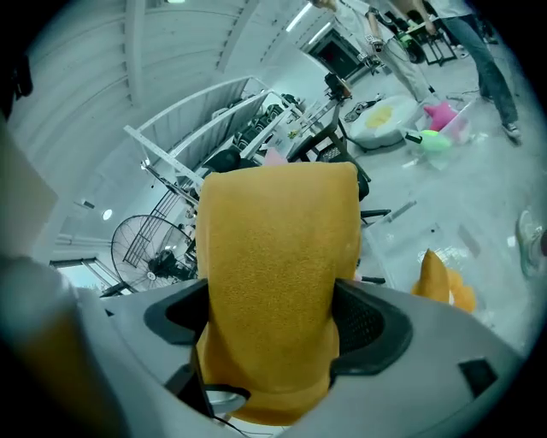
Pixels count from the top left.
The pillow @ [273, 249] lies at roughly 8.5 centimeters from the camera.
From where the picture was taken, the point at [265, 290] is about 8.1 centimeters away.
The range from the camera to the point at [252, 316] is 7.9 centimeters.
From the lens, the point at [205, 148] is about 130.7 centimeters away.
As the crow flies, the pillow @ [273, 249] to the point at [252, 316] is 5.3 centimeters.
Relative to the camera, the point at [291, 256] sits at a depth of 8.3 centimeters.
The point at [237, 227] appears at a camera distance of 8.8 centimeters.
